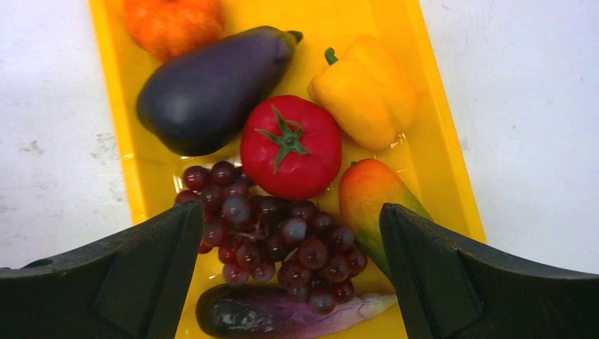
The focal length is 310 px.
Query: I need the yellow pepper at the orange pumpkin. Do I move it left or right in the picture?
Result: Left.
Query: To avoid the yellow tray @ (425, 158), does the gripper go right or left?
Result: Left.
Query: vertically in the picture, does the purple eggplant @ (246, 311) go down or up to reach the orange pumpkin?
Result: Up.
